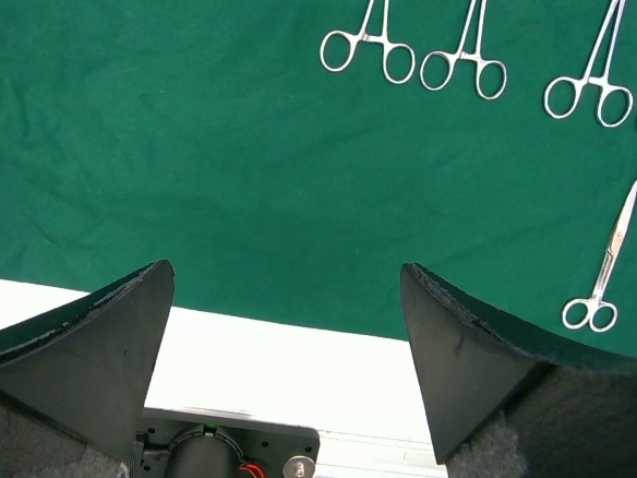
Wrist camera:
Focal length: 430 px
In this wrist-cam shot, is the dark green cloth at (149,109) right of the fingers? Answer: No.
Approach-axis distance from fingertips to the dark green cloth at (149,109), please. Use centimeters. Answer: 17.7 cm in the pointing direction.
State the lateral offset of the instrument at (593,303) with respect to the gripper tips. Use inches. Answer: From here, 10.2 in to the right.
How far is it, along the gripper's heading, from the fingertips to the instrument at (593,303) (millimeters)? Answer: About 101 mm along the axis.
